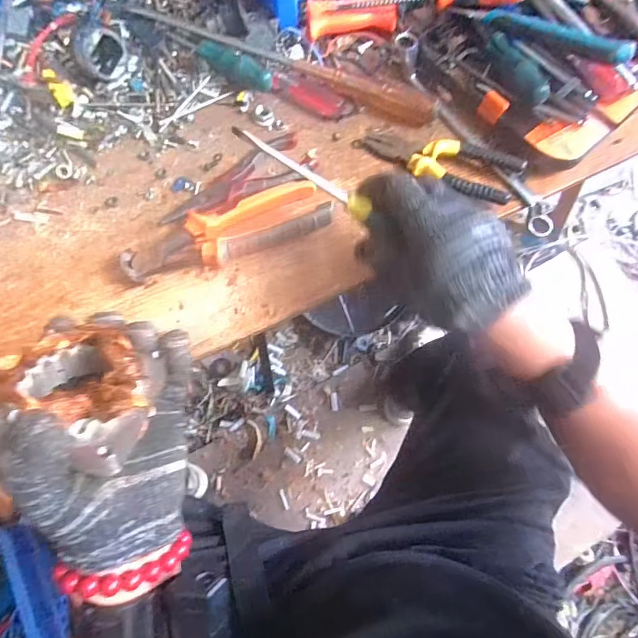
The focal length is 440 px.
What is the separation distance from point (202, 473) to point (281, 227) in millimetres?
724

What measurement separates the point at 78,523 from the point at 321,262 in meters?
0.276

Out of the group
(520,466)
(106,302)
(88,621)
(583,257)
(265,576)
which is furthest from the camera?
(583,257)

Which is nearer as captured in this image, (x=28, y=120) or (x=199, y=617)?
(x=199, y=617)

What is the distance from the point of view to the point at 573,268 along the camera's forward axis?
123.0 cm

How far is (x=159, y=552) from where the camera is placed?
282 millimetres

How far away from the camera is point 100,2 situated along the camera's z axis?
0.478 metres

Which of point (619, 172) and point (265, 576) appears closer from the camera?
point (265, 576)

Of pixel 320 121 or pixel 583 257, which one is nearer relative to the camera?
pixel 320 121

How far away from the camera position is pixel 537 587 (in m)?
0.436

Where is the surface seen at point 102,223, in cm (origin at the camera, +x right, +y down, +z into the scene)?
(-20.8, -9.2, 42.1)

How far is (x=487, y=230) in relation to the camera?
305mm

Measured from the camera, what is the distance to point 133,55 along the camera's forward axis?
0.471 meters

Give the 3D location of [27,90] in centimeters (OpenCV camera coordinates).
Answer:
(-29.6, -23.1, 44.4)

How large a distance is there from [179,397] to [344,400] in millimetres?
790

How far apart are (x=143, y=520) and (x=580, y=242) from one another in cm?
138.0

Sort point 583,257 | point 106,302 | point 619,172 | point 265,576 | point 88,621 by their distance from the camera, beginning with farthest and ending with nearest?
point 619,172 → point 583,257 → point 265,576 → point 106,302 → point 88,621

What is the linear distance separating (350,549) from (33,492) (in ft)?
1.048

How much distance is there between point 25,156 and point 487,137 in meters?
0.471

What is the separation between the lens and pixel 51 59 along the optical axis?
1.511 ft

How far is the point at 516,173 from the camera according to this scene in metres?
0.441

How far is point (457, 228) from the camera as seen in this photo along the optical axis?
0.959ft

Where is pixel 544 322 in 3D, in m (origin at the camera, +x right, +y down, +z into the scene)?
(0.646, 0.010, 1.256)
